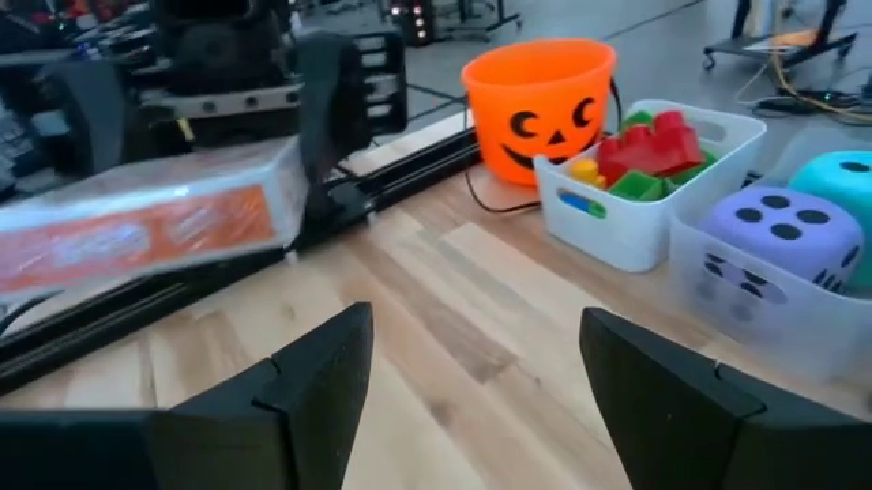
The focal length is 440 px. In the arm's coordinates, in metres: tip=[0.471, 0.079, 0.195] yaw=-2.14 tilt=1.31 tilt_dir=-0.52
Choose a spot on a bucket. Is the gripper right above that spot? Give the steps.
Bucket: at (534, 104)
Where the gripper would land: below the picture
Gap right in the picture: about 0.077 m
Gap up in the picture: about 0.389 m
Picture right, in the arm's axes = (cos(yaw), sin(yaw)) = (cos(-2.14), sin(-2.14)) = (-0.539, -0.842)
Picture up, in the arm's axes = (-sin(yaw), cos(yaw)) = (0.842, -0.539)
Move = gap right * picture right + gap up * picture up = 0.077 * (-0.539, -0.842) + 0.389 * (0.842, -0.539) = (0.286, -0.275) m
Target = tip + move = (0.471, 0.079) + (0.286, -0.275) = (0.757, -0.196) m
Distance to move = sqrt(0.286^2 + (-0.275)^2) = 0.397 m
Lined up (within 0.02 m)? 0.397 >= 0.02, so no
